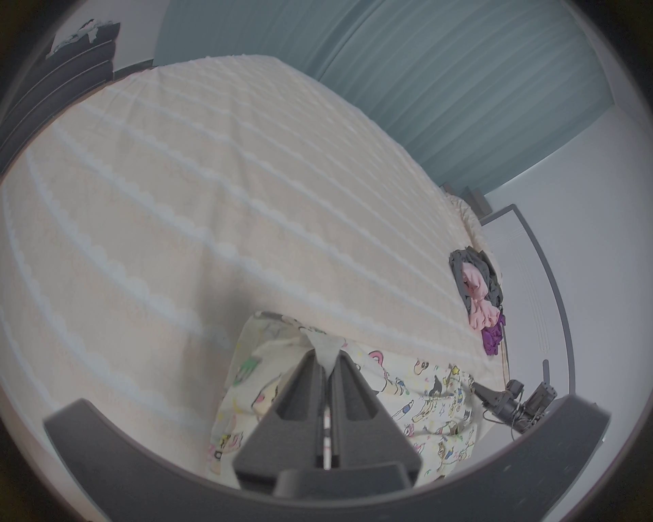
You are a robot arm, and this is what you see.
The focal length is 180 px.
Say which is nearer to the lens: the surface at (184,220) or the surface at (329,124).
The closer one is the surface at (184,220).

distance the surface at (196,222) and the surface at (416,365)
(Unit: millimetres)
Close to 361 millimetres.

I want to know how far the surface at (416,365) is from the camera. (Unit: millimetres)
Depth: 239 millimetres.

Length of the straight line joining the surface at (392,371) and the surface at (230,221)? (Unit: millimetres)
Around 287 millimetres, point to point.

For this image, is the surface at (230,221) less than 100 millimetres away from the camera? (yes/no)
No.

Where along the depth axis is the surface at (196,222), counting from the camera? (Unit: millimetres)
Approximately 159 millimetres.

